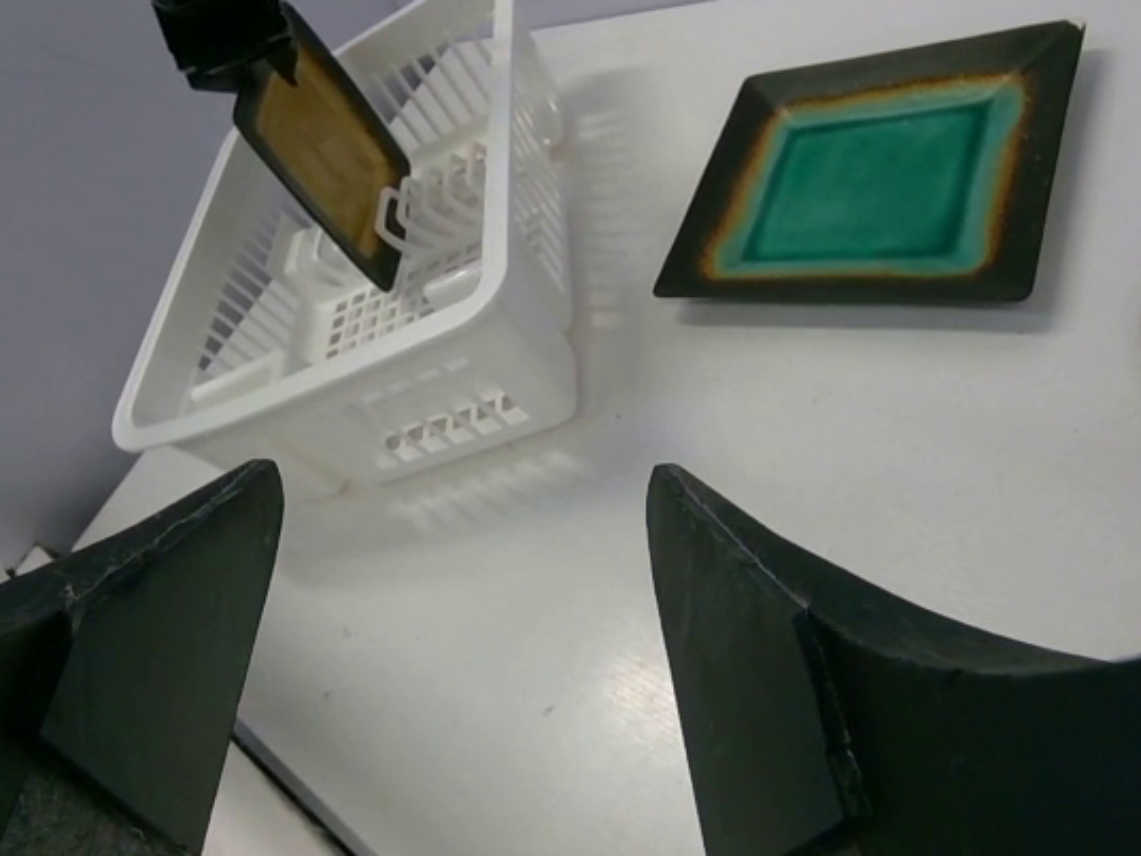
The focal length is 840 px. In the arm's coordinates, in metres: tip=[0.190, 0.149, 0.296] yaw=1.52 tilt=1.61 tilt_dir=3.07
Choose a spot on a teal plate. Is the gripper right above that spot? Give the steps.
Teal plate: at (882, 177)
Going straight down, the gripper lands at: (868, 838)
Offset right in the picture ≈ 0.112 m
Offset up in the picture ≈ 0.339 m
Picture right, in the arm's axes = (cos(yaw), sin(yaw)) = (cos(1.52), sin(1.52)) = (0.051, 0.999)
Picture up, in the arm's axes = (-sin(yaw), cos(yaw)) = (-0.999, 0.051)
Move = offset right · picture right + offset up · picture up = 0.112 · (0.051, 0.999) + 0.339 · (-0.999, 0.051) = (-0.333, 0.129) m
New position = tip + move = (0.190, 0.149) + (-0.333, 0.129) = (-0.143, 0.278) m
Length of the move = √((-0.333)² + 0.129²) = 0.357 m
Lined up (within 0.02 m)? 0.357 ≥ 0.02, so no
